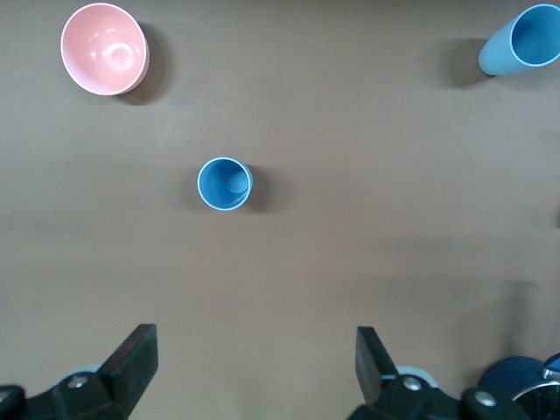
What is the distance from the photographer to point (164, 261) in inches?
24.96

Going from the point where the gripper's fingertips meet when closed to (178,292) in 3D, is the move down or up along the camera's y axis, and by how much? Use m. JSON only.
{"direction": "down", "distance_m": 0.095}

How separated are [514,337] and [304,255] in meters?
0.43

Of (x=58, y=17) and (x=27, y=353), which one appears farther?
(x=27, y=353)

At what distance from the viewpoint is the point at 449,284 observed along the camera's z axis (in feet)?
2.03

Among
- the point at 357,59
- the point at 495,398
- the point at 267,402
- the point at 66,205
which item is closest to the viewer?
the point at 495,398

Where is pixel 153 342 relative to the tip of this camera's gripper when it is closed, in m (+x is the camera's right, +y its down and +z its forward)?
(-0.045, -0.003, -0.018)

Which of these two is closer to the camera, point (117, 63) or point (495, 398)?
point (495, 398)

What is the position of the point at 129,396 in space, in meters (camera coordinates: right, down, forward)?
(-0.056, 0.067, 0.122)

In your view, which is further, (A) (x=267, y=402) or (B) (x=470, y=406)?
(A) (x=267, y=402)

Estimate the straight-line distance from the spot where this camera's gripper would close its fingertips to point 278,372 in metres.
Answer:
0.56

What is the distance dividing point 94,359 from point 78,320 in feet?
0.28

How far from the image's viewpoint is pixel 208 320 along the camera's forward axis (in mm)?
650

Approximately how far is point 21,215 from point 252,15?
21.91 inches

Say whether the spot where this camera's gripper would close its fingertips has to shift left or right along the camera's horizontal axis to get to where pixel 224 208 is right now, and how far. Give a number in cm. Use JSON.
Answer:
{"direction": "left", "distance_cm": 7.6}

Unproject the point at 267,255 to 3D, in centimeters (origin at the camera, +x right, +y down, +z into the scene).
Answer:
(-2.7, 8.0, 62.4)

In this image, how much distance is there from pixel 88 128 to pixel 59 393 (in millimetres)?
605

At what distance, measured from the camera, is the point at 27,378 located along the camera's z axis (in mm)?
686

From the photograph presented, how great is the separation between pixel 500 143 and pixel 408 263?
10.27 inches

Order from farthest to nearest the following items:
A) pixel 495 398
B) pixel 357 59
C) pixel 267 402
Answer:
pixel 267 402 > pixel 357 59 > pixel 495 398

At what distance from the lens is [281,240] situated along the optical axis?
618 mm

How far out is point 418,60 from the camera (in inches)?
21.98

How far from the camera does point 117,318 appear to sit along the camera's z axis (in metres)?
0.66

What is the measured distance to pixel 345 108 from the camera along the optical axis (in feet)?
1.89

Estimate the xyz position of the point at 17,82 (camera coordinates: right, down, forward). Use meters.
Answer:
(-0.466, -0.226, 0.589)

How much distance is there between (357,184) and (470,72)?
0.26 m

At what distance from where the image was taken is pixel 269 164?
23.48 inches
